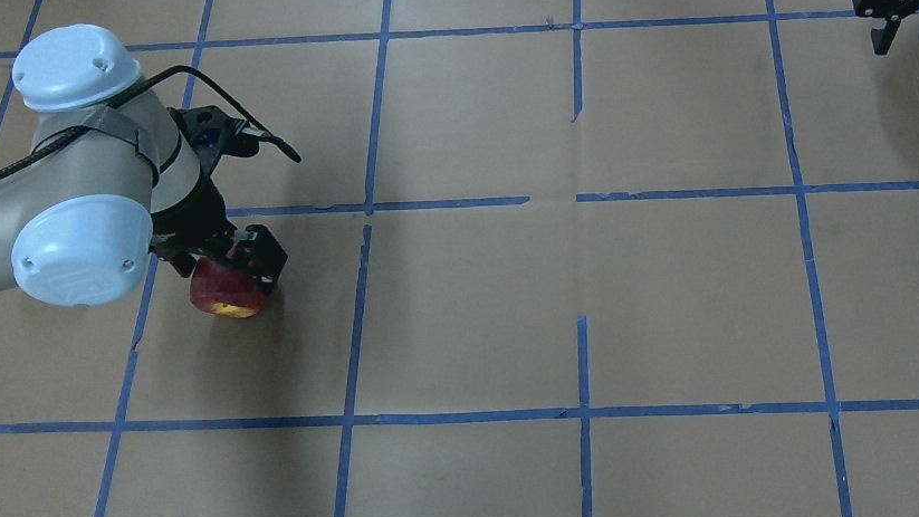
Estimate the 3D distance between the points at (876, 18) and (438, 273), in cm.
52.6
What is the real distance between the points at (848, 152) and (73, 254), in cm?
75.5
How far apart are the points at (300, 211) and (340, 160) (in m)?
0.075
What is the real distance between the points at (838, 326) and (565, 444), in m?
0.305
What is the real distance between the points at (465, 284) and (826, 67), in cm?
50.2
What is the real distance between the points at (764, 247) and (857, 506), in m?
0.270
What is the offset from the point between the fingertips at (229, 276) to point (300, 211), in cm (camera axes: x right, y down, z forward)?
4.6, -6.7, 8.5
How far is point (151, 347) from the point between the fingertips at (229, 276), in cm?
12.3
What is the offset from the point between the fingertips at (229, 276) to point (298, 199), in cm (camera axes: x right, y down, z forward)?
4.1, -8.2, 9.1
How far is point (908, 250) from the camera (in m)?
0.837
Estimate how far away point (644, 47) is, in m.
0.959
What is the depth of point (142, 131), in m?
0.568
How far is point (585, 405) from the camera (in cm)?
79.0
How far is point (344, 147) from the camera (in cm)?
93.1
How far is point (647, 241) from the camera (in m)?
0.862
